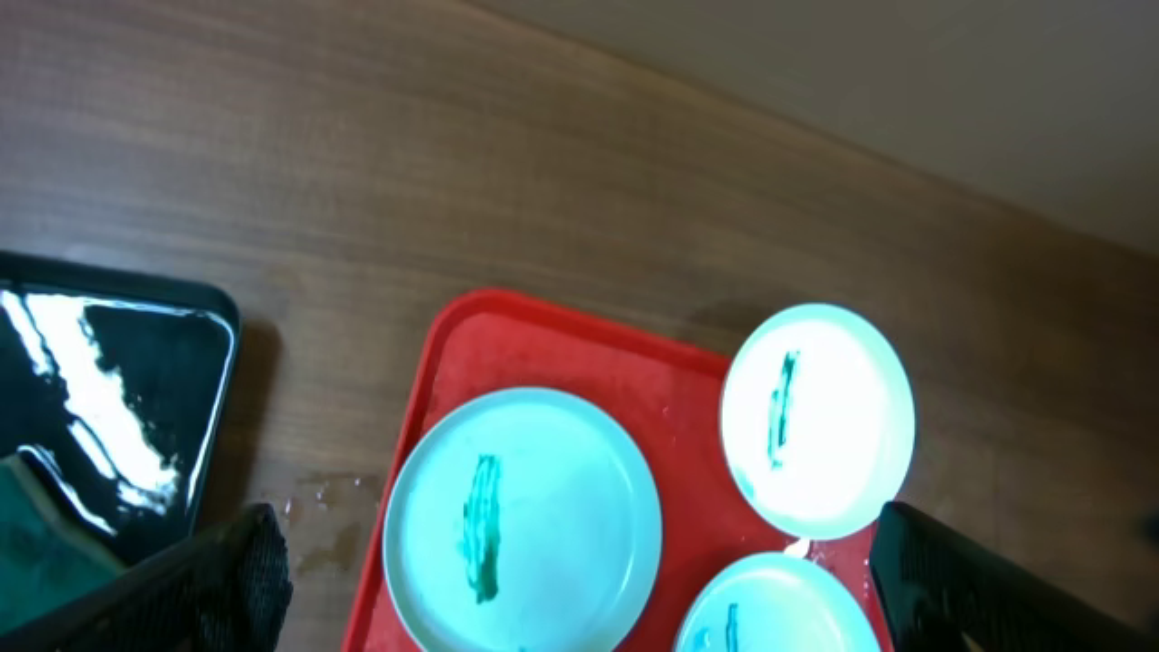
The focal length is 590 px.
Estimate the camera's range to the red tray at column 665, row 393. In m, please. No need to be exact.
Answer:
0.45 m
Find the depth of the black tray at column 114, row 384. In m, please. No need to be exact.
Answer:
0.33 m
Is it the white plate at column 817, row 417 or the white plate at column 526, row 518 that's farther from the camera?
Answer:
the white plate at column 817, row 417
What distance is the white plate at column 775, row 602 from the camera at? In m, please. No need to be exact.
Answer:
0.44 m
